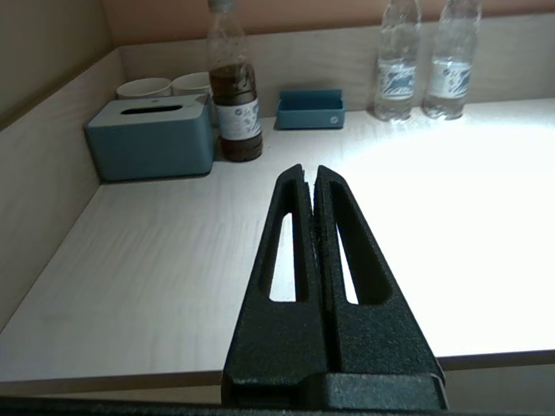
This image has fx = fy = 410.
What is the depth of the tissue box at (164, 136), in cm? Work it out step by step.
Actual size ≈ 16.8 cm
Opposite edges: (87, 142), (211, 133)
Size in the image = √((211 - 87)² + (142 - 133)²) = 124 px
Distance from the camera = focal length × actual size / size in the image = 410 × 16.8 / 124 = 55.5 cm
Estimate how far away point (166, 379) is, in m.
0.325
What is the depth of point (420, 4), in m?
0.677
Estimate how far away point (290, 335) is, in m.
0.078
